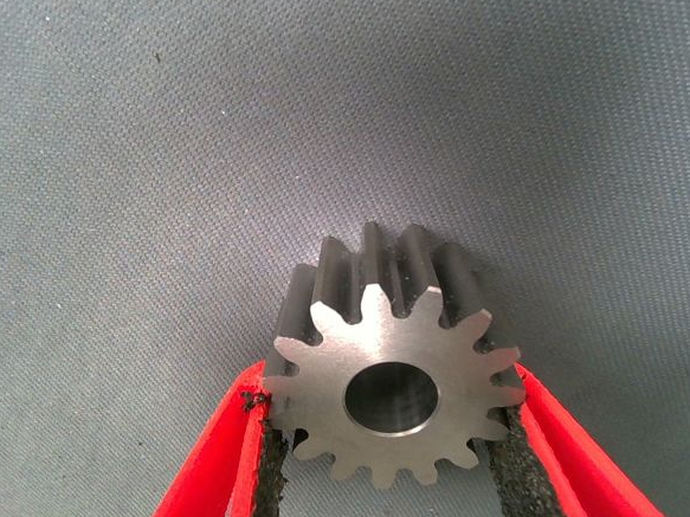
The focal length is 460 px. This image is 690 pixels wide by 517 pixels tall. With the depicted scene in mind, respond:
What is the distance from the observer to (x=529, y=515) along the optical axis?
0.069m

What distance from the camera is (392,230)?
0.086 metres

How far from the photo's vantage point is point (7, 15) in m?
0.073

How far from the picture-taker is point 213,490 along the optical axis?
0.223 feet

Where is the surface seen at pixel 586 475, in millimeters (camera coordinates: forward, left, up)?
(64, -34, -30)

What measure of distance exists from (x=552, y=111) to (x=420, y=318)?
42 mm

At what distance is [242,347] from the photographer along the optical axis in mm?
99

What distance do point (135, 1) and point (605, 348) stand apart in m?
0.110

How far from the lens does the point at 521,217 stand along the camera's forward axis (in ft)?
0.278

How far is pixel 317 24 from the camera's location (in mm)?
72

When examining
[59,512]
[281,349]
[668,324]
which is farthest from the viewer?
[59,512]

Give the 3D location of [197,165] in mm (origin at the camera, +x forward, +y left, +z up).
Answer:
(82, 27, 17)

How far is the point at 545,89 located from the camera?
0.075m

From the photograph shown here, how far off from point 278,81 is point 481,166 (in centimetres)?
3.8

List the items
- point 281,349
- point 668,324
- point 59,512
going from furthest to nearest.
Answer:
point 59,512
point 668,324
point 281,349

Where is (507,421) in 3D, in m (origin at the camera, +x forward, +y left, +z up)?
(0.076, -0.027, -0.027)

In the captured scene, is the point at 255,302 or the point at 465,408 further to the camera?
the point at 255,302

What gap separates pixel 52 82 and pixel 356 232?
5.9 cm

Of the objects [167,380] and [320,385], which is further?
[167,380]

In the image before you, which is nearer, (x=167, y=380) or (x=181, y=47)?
(x=181, y=47)

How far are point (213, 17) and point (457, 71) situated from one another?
0.040 meters

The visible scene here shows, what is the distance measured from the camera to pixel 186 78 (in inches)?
2.99

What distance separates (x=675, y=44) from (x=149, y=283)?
0.335ft
